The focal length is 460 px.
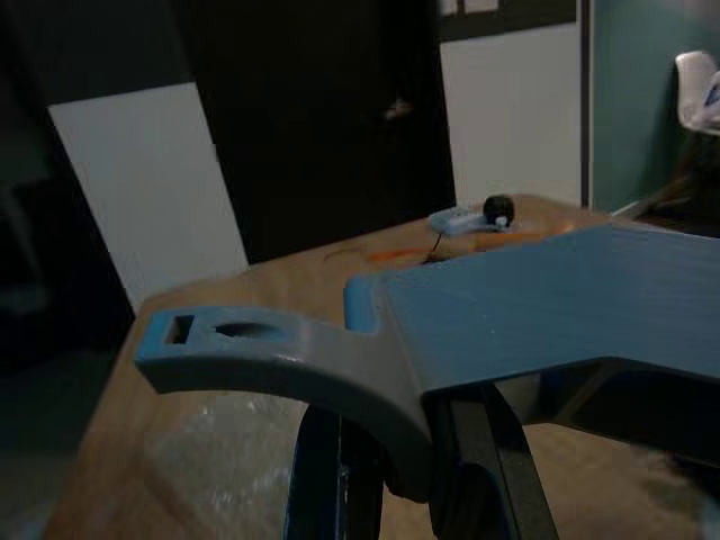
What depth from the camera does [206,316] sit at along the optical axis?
0.225 feet

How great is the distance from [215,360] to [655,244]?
94mm

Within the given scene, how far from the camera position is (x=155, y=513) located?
30.4 centimetres

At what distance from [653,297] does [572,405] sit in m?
0.026

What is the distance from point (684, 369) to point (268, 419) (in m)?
0.333

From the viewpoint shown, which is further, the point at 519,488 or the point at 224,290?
the point at 224,290

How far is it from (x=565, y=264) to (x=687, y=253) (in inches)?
1.06

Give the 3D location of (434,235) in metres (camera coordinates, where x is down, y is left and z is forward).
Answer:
(-0.049, -0.123, 0.767)

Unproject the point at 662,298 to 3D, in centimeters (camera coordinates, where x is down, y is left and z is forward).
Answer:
(0.6, -5.6, 8.5)

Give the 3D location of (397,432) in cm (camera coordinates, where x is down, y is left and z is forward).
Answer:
(2.5, -0.6, 6.9)

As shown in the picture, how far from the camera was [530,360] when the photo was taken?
0.246 feet

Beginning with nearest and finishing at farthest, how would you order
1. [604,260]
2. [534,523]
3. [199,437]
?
[534,523], [604,260], [199,437]

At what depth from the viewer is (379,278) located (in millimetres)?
109

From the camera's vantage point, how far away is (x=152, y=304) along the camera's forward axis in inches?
27.70

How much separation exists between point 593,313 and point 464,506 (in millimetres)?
40

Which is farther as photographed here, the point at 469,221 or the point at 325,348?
the point at 469,221

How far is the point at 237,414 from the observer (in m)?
0.378

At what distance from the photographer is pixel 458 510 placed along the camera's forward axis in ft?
0.227

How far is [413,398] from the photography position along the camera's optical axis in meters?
0.073

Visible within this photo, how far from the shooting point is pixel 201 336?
6.5cm

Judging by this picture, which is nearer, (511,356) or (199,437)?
(511,356)

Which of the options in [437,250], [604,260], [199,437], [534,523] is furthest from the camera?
[437,250]

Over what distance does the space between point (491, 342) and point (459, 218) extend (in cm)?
69.9
